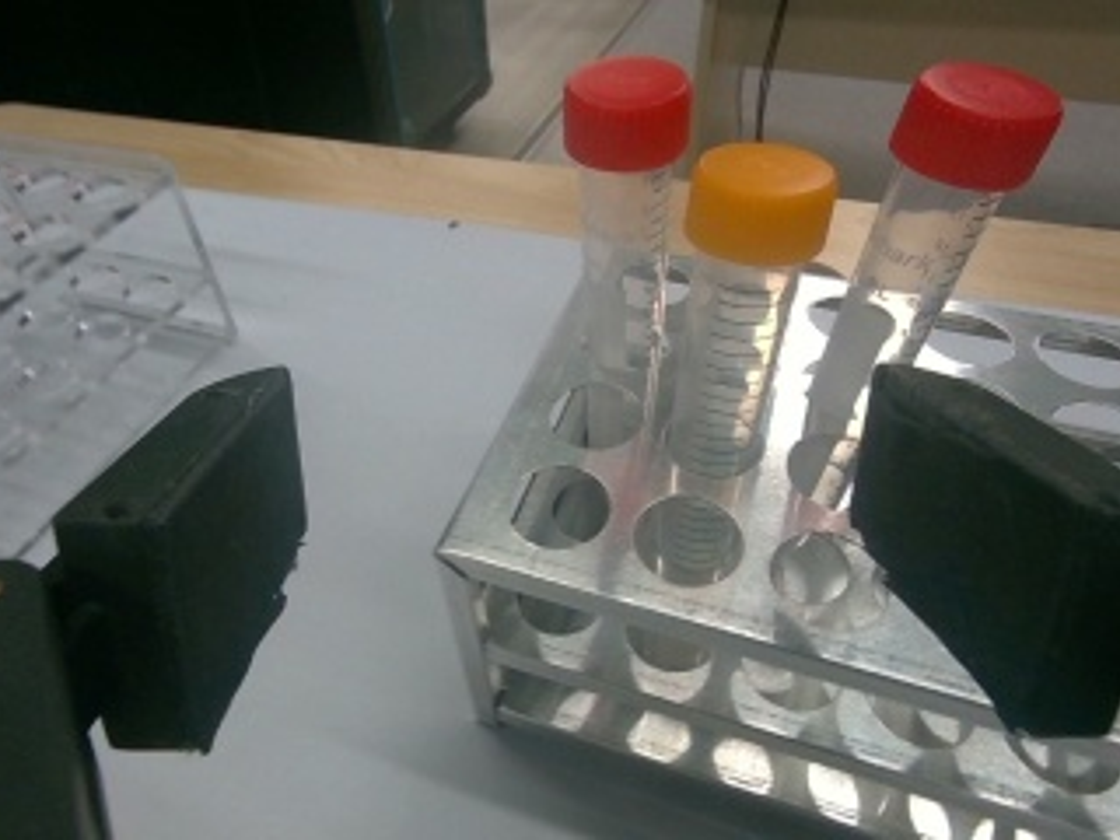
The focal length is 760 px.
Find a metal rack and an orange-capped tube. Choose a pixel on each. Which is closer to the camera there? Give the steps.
Metal rack: at (572, 526), depth ≈ 13.8 cm
Orange-capped tube: at (754, 211), depth ≈ 10.6 cm
Compare the depths: 10.6 < 13.8
Closer: orange-capped tube
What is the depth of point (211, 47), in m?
1.221
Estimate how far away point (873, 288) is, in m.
0.133
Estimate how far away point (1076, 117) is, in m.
1.875
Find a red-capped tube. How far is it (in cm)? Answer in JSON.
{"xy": [628, 120], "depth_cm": 11.8}
